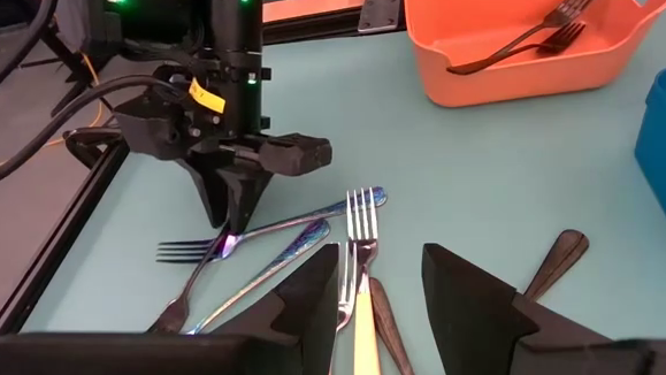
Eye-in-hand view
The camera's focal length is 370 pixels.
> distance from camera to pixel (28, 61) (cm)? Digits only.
306.8
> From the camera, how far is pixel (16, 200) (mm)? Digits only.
1953
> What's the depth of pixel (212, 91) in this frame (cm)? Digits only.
26.9
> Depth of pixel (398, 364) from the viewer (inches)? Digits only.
9.4
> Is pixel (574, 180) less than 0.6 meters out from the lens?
yes
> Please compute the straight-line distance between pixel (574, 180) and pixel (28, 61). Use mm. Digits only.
3969
